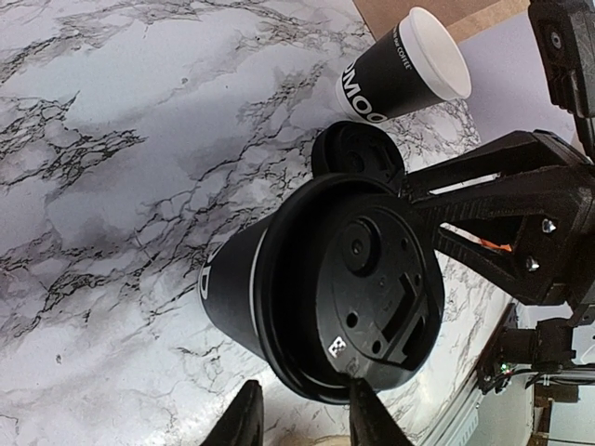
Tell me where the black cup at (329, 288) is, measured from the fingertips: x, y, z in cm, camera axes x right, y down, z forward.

(0.7, -3.5, 0.0)

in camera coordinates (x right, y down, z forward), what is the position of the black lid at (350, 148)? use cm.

(3.8, -6.6, 24.8)

